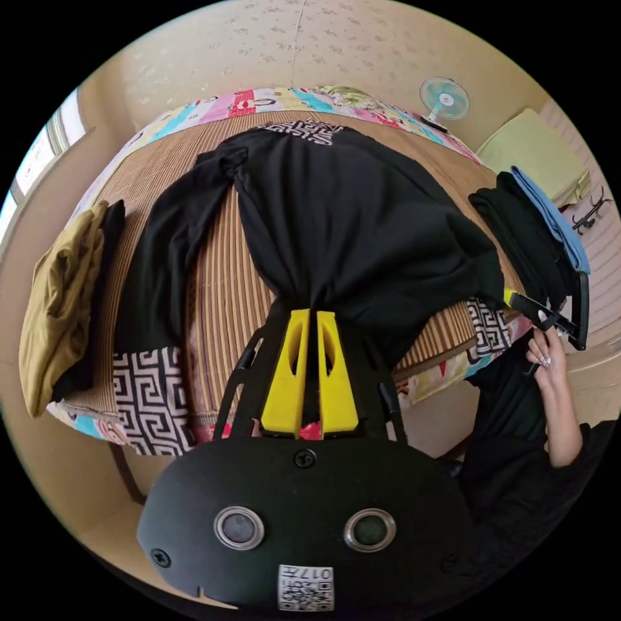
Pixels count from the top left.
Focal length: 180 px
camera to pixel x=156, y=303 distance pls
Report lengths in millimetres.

Maybe 171 mm.

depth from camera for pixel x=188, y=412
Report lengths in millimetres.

Pixel x=188, y=412 sits about 152 mm away.

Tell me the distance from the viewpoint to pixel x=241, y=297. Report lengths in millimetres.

Depth: 195 mm.

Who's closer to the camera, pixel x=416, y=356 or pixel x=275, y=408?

Pixel x=275, y=408, by the look of it.

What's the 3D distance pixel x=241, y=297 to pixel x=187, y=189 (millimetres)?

The distance is about 239 mm.

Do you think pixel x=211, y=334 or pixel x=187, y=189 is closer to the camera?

Pixel x=211, y=334, it seems.

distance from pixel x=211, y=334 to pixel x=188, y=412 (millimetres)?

Looks like 90 mm.

